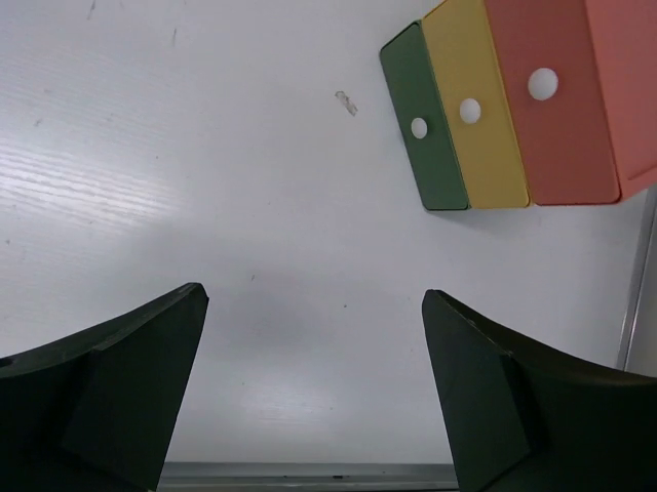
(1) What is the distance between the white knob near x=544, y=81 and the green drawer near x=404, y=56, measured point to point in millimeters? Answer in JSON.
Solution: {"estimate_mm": 156}
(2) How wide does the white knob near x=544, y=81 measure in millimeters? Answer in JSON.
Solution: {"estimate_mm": 20}
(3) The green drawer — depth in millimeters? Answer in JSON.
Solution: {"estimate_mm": 393}
